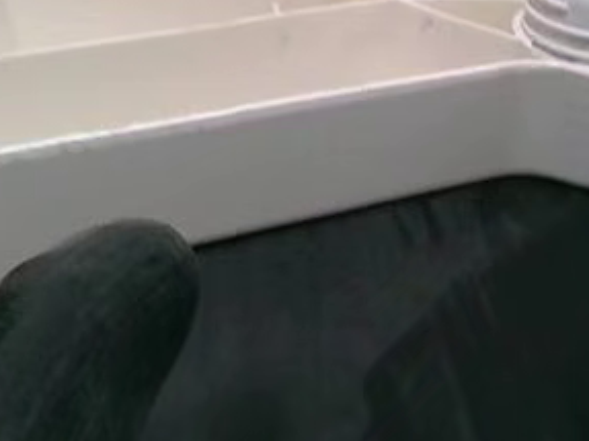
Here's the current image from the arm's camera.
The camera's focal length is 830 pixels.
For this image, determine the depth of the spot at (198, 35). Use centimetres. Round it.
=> 19 cm from the camera.
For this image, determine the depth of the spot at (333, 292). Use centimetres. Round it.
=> 18 cm from the camera.
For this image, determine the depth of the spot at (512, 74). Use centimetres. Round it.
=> 18 cm from the camera.
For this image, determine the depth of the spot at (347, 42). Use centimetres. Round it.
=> 20 cm from the camera.
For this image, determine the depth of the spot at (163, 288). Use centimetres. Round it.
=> 9 cm from the camera.
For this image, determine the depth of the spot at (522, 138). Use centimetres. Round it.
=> 20 cm from the camera.
